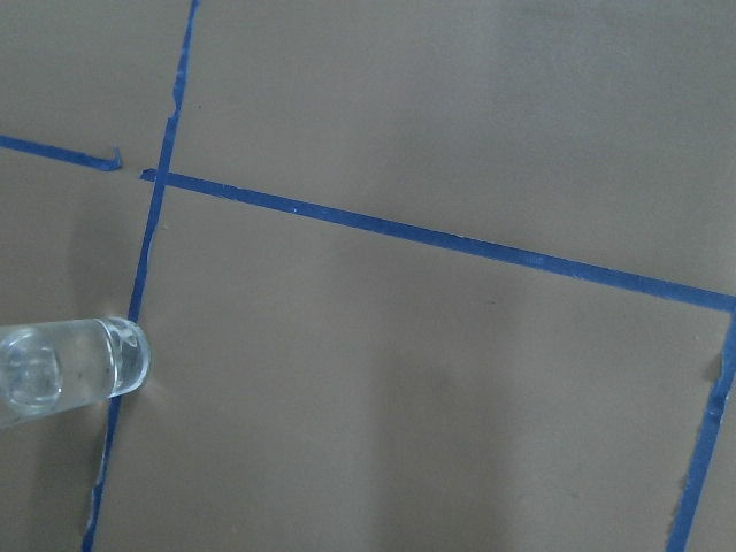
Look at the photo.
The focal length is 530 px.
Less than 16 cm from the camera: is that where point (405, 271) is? no
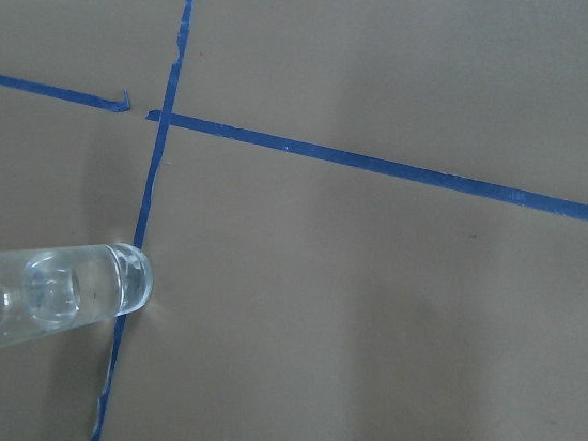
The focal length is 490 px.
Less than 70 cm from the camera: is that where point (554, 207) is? yes
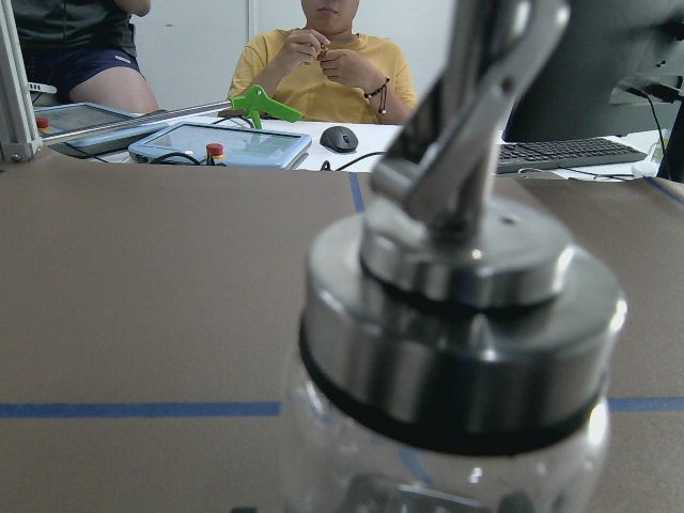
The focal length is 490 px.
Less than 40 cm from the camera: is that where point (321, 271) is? yes
